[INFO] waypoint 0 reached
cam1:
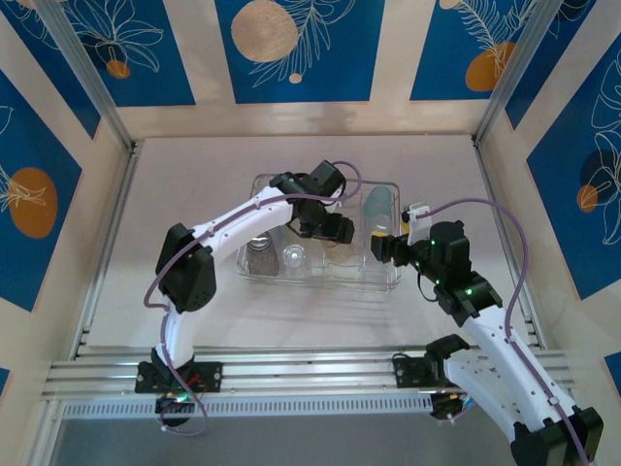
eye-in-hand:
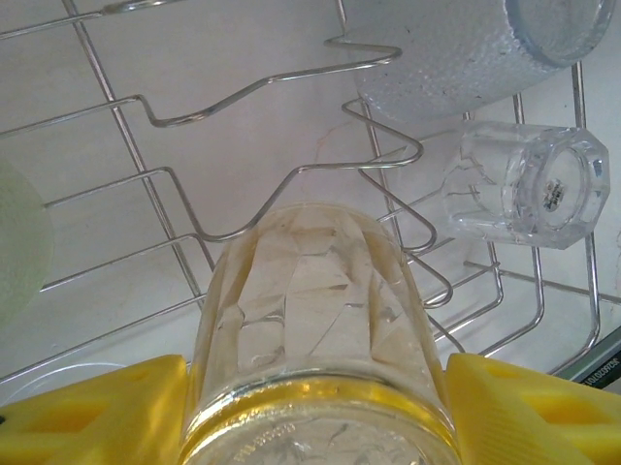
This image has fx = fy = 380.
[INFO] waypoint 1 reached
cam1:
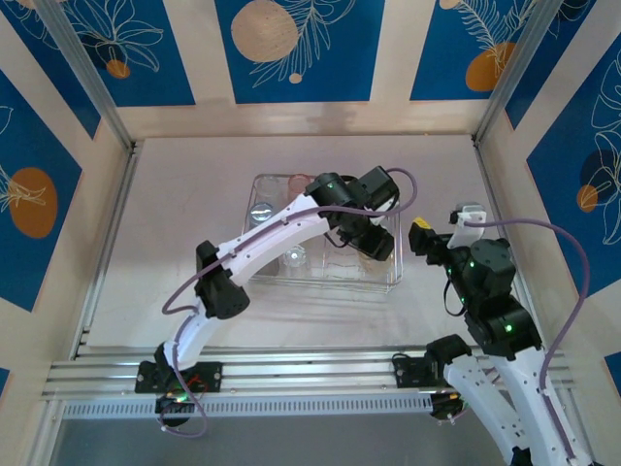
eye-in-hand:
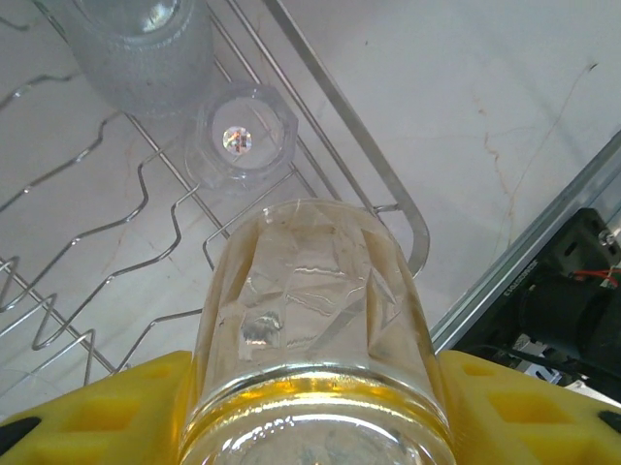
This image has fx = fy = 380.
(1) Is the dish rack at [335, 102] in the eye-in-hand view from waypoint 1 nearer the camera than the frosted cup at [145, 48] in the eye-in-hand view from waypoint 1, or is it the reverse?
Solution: the frosted cup
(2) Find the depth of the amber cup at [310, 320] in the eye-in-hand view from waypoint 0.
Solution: around 8.3 centimetres
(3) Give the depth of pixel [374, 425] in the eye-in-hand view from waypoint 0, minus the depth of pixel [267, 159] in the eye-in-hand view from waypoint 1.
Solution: -11.0 centimetres
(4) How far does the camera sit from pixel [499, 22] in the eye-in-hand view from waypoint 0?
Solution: around 11.7 centimetres
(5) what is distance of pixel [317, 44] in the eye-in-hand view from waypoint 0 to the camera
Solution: around 19.8 centimetres
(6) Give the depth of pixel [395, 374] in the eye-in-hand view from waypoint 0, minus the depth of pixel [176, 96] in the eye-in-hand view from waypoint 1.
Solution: -12.2 centimetres
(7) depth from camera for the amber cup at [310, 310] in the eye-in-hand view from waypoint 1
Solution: around 8.1 centimetres
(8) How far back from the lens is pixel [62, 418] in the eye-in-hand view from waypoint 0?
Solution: around 7.0 centimetres
